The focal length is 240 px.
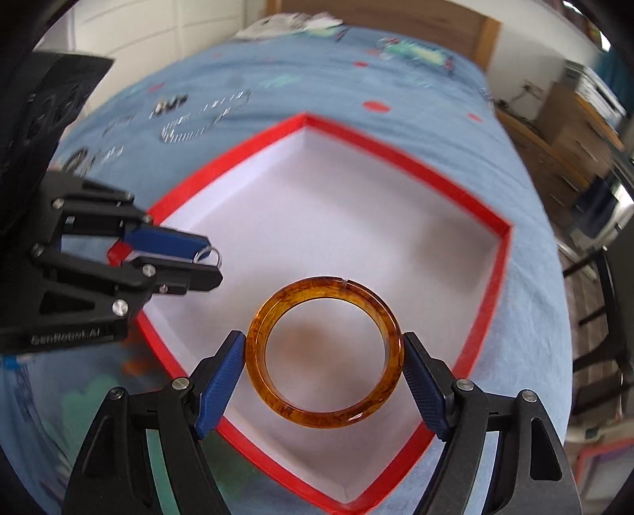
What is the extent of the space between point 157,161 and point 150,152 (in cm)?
3.5

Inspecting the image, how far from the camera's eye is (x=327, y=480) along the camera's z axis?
9.3cm

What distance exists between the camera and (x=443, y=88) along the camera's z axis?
0.510 meters

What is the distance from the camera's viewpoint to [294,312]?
0.135 meters

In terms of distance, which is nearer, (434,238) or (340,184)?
(434,238)

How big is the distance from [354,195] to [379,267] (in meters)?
0.070

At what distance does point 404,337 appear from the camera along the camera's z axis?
104 mm

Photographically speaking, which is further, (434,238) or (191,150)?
(191,150)

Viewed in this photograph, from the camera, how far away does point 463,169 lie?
23.6cm

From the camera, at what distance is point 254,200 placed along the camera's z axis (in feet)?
0.614

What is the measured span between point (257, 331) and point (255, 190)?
0.129 metres

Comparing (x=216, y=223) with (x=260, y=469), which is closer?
(x=260, y=469)

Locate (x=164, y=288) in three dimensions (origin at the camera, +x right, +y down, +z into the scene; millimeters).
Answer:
(-78, 9, 102)

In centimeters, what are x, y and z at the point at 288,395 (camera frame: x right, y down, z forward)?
(-1.8, 6.6, 11.5)

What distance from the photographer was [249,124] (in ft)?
0.819

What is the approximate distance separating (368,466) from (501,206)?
0.274 m

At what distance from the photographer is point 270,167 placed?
196 millimetres
